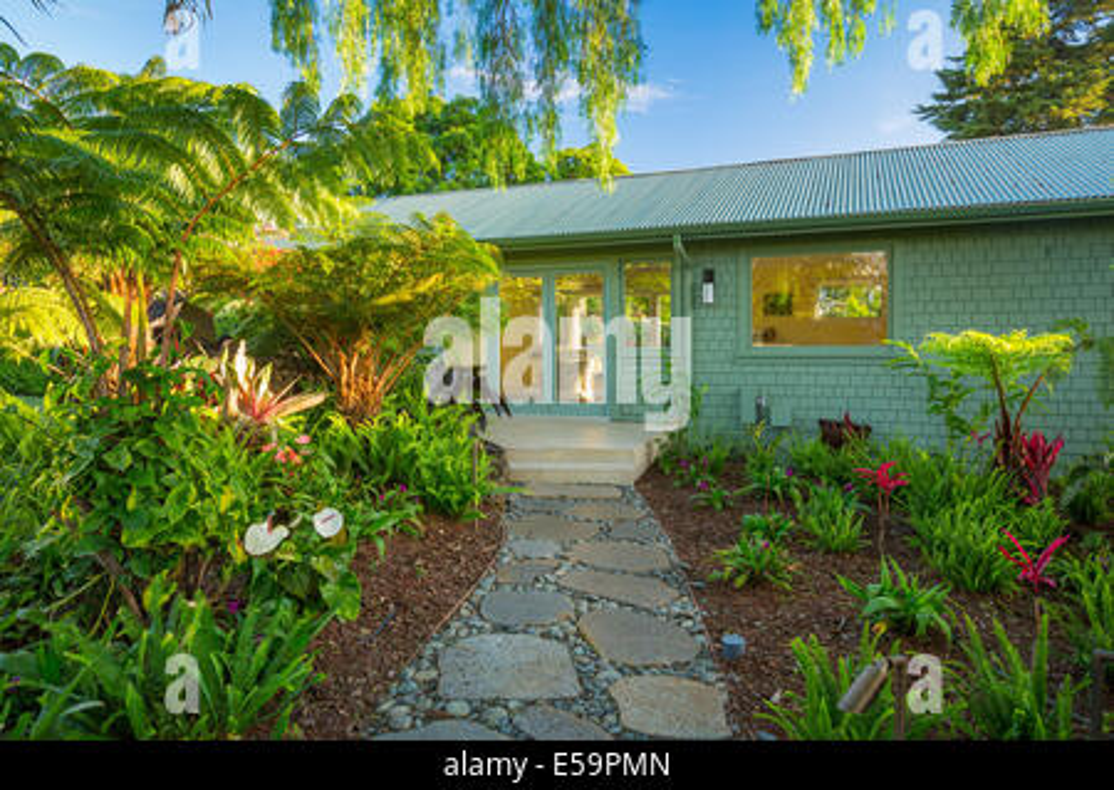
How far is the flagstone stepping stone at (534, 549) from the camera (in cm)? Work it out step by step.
Edges: (506, 547), (561, 548)
True size ≈ 31.7 cm
Apparent size = √((561 - 506)² + (548 - 547)²) = 55 px
Focal length ≈ 610 px
Distance = focal length · true size / apparent size = 610 · 31.7 / 55 = 351.6 cm
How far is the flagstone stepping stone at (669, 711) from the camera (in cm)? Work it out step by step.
Edges: (616, 706), (725, 707)
True size ≈ 35.8 cm
Apparent size = √((725 - 616)² + (707 - 706)²) = 109 px
Distance = focal length · true size / apparent size = 610 · 35.8 / 109 = 200.3 cm
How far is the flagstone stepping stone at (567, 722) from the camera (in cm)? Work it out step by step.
Edges: (516, 727), (602, 727)
True size ≈ 26.4 cm
Apparent size = 602 - 516 = 86 px
Distance = focal length · true size / apparent size = 610 · 26.4 / 86 = 187.3 cm
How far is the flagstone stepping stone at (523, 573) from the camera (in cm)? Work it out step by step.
Edges: (495, 572), (556, 569)
True size ≈ 32.2 cm
Apparent size = √((556 - 495)² + (572 - 569)²) = 61 px
Distance = focal length · true size / apparent size = 610 · 32.2 / 61 = 322.0 cm
